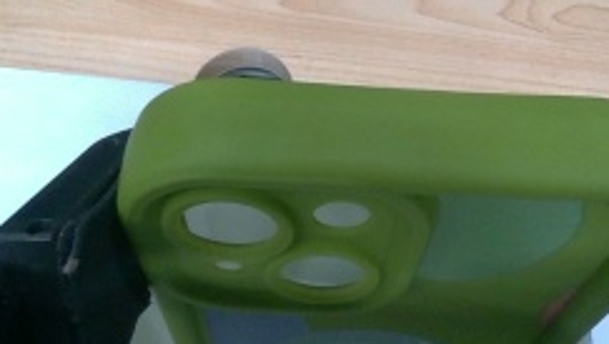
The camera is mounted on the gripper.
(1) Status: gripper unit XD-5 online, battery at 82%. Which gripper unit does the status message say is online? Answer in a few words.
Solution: XD-5
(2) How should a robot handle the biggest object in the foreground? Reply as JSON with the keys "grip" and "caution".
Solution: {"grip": "hold it gently by its outer rim", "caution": "avoid squeezing hard enough to bend it"}
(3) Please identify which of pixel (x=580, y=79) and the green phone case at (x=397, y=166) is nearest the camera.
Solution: the green phone case at (x=397, y=166)
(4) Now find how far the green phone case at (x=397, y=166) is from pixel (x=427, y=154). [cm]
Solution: 0.4 cm
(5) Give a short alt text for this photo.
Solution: Close-up of a green phone case near a wooden surface
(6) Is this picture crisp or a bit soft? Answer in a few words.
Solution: A bit soft and blurry
